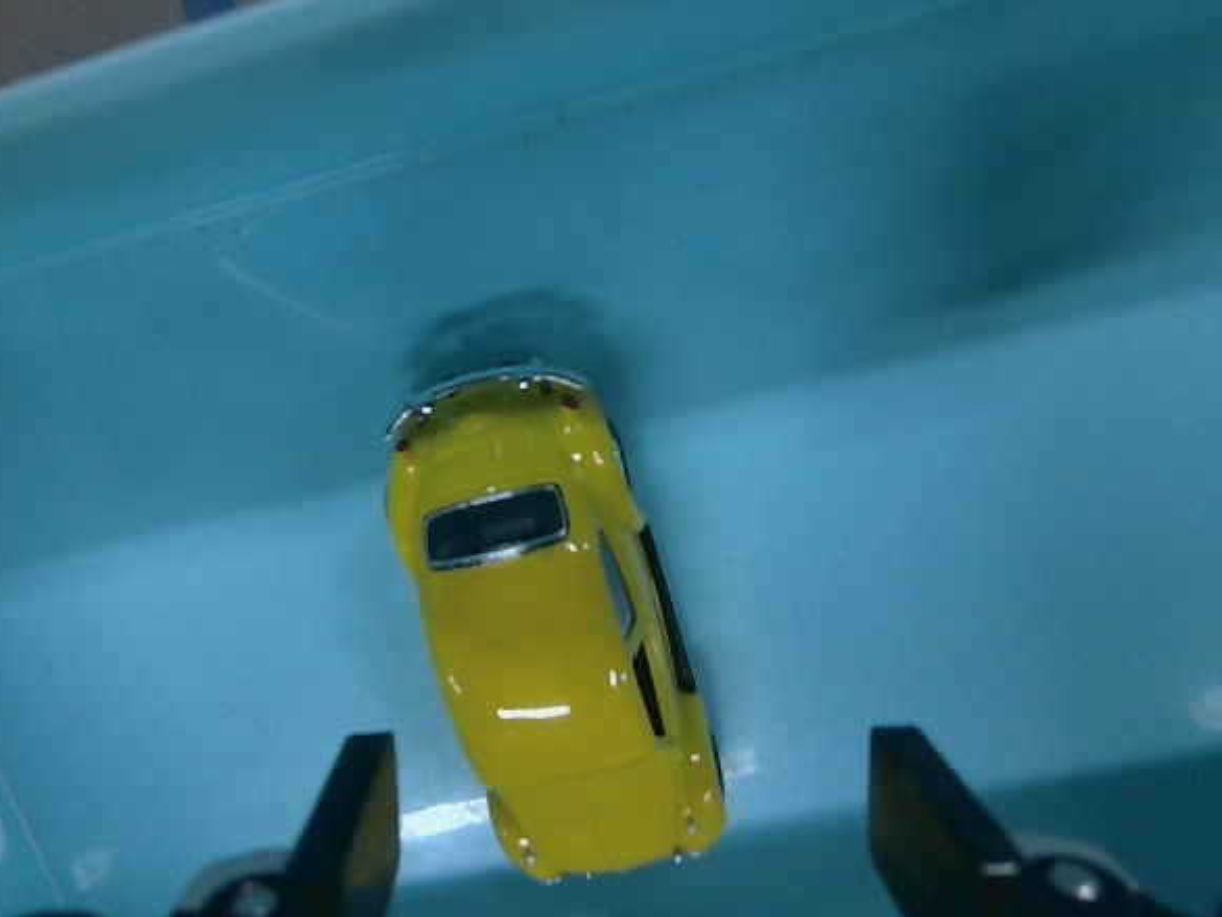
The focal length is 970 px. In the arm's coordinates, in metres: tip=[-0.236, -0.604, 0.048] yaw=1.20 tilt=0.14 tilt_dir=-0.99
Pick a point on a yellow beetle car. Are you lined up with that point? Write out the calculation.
Yellow beetle car: pixel (519, 523)
Where the gripper would land: (630, 727)
Gap right in the image ≈ -0.018 m
Gap up in the image ≈ 0.038 m
Image right, in the arm's axes = (cos(yaw), sin(yaw)) = (cos(1.20), sin(1.20)) = (0.362, 0.932)
Image up, in the arm's axes = (-sin(yaw), cos(yaw)) = (-0.932, 0.362)
Move = gap right × image right + gap up × image up = -0.018 × (0.362, 0.932) + 0.038 × (-0.932, 0.362) = (-0.042, -0.003) m
Goal = tip + move = (-0.236, -0.604) + (-0.042, -0.003) = (-0.278, -0.607) m
Length of the move = √((-0.042)² + (-0.003)²) = 0.042 m
Lined up (within 0.02 m)? 0.042 ≥ 0.02, so no
